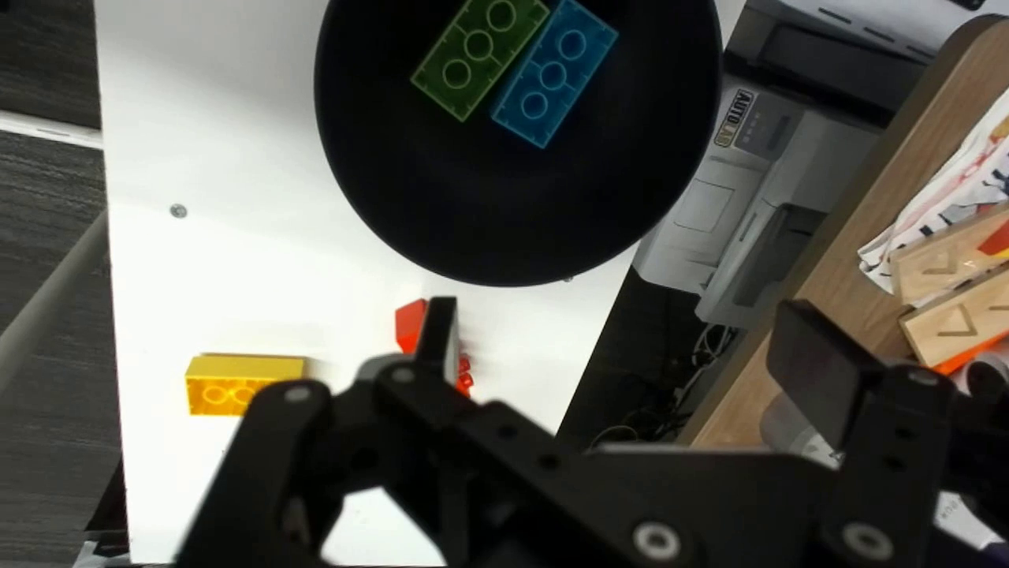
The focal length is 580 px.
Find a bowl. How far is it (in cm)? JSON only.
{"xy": [521, 212], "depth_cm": 31.4}
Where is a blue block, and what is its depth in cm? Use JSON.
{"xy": [556, 74], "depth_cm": 27.4}
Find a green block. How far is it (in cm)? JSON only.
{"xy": [477, 56], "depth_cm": 26.5}
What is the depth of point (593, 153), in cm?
31.1
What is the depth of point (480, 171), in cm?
31.4
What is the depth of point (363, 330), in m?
0.363
